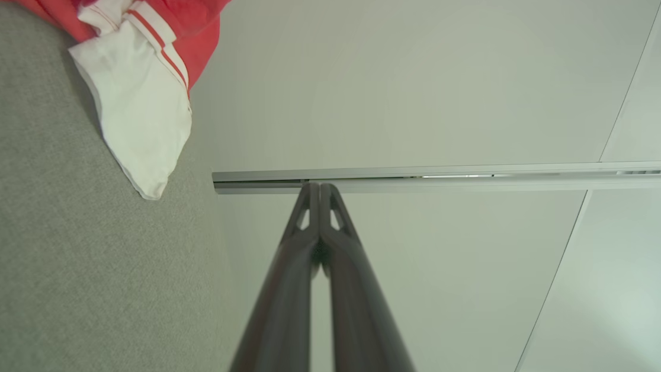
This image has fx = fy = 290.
Question: distance camera the point at x=61, y=94
Answer: 16.5 cm

Question: Estimate the distance between the camera and the point at x=653, y=71.
Answer: 62.8 cm

Question: How long would a straight line from the point at x=653, y=71 to the point at x=61, y=94 be?
Answer: 104.9 cm

